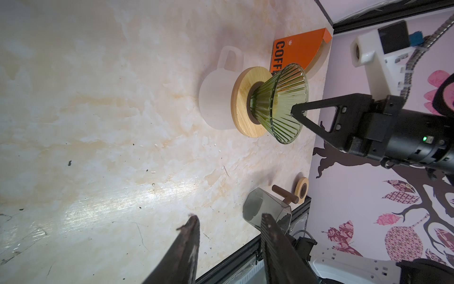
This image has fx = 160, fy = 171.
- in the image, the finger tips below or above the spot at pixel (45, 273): above
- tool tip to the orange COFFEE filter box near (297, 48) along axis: 33.5 cm
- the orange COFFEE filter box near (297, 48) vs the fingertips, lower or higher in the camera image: higher
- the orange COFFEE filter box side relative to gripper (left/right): right
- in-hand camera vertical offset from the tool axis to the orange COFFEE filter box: 9.0 cm up
